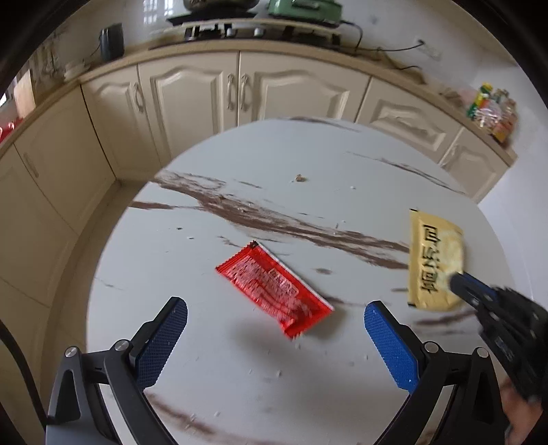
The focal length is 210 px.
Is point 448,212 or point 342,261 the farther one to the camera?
point 448,212

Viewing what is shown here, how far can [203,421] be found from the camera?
0.322 feet

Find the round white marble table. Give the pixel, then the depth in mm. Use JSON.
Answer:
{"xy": [239, 376], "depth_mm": 118}

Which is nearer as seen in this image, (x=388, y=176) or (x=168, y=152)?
(x=388, y=176)

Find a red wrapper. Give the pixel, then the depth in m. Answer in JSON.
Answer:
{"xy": [274, 291], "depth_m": 0.152}

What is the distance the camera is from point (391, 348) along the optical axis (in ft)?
0.26

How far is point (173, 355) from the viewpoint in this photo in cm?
12.0

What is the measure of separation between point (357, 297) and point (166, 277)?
0.14 m

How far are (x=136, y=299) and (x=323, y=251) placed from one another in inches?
5.84

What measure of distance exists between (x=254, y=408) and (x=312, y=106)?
77.8 centimetres

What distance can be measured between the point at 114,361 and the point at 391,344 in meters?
0.11

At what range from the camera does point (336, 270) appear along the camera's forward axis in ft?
0.55

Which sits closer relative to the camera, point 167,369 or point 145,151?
point 167,369

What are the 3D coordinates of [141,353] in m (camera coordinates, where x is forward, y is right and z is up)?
(0.065, -0.050, -0.041)

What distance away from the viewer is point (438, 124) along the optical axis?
1.800 feet

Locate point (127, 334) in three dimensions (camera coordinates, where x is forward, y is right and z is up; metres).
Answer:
(0.120, -0.102, -0.063)

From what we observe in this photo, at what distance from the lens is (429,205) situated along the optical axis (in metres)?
0.23

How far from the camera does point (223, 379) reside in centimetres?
11.6

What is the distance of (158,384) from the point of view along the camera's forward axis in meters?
0.11
